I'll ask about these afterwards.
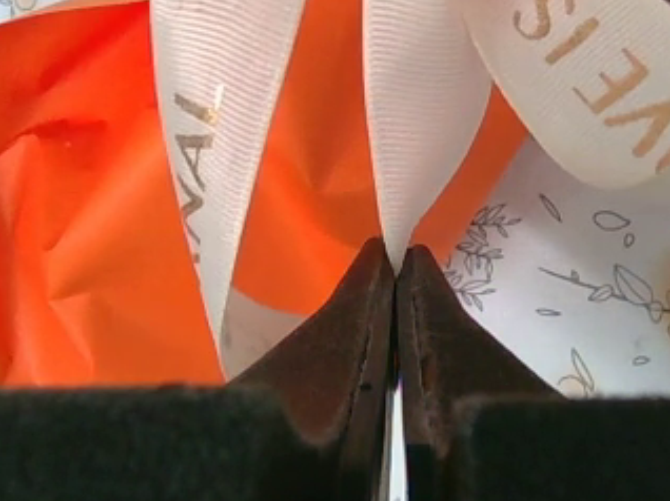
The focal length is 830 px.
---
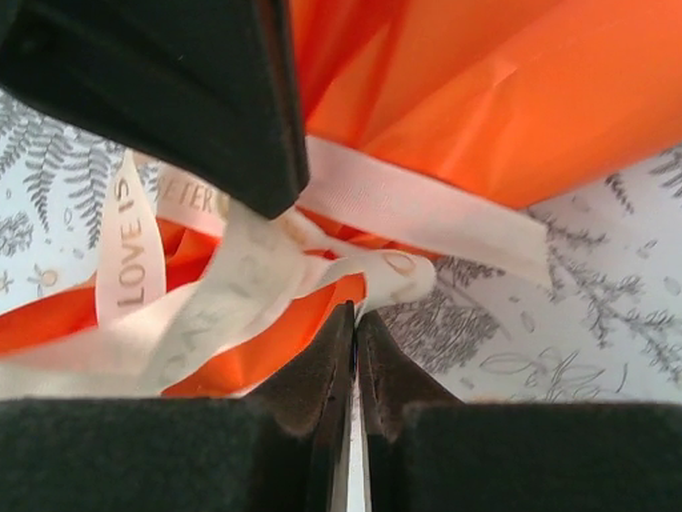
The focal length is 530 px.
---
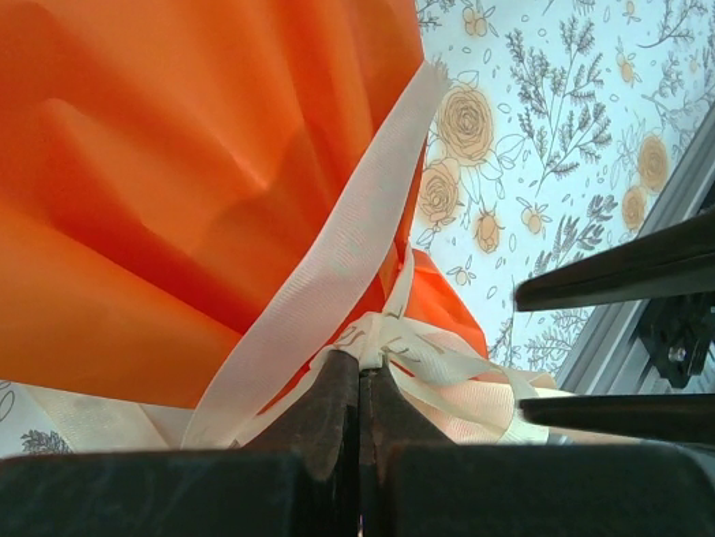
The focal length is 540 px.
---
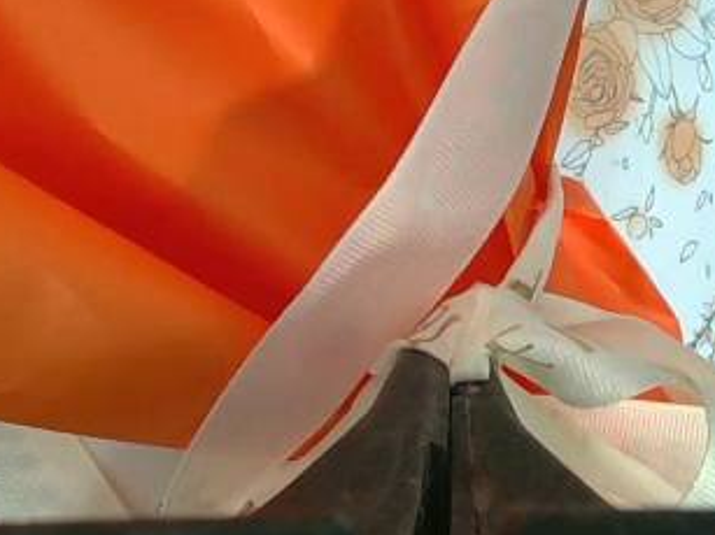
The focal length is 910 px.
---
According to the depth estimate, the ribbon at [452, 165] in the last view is 0.14 meters from the camera.
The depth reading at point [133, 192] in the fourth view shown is 0.15 meters.
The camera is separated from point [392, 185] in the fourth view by 0.13 meters.
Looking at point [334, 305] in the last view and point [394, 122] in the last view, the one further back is point [394, 122] in the last view.
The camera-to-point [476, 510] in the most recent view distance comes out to 0.08 meters.
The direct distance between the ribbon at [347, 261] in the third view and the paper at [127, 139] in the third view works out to 0.07 meters.
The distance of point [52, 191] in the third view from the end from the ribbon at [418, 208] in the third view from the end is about 0.21 meters.
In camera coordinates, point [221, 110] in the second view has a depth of 0.13 meters.
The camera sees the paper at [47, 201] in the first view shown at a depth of 0.19 meters.
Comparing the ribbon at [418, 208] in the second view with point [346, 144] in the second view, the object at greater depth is point [346, 144] in the second view.
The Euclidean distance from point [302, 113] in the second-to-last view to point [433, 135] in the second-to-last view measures 0.12 meters.
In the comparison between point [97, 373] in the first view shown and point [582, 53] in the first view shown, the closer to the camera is point [582, 53] in the first view shown.
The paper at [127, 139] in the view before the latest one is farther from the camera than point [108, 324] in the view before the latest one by 0.03 meters.
